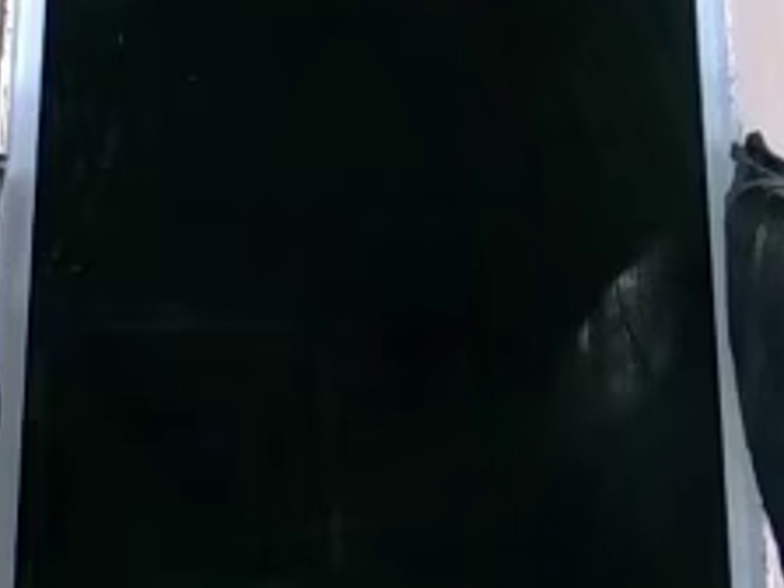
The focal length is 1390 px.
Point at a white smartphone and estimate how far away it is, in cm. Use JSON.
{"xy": [358, 215], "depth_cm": 10.0}
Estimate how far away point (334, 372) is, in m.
0.097
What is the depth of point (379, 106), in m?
0.102
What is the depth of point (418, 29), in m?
0.104
